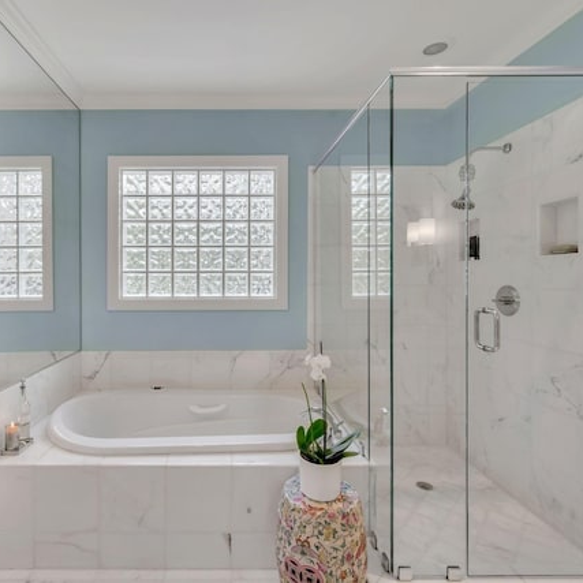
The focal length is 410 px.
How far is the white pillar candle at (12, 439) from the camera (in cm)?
190.0
